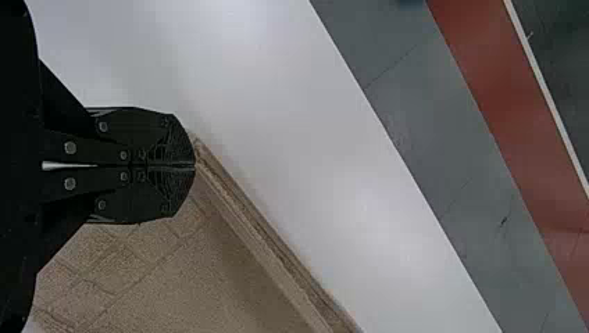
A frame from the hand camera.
**depth of point x=252, y=251**
roughly 0.280 m

**depth of point x=543, y=140**
roughly 2.308 m

**depth of point x=336, y=29**
roughly 1.433 m

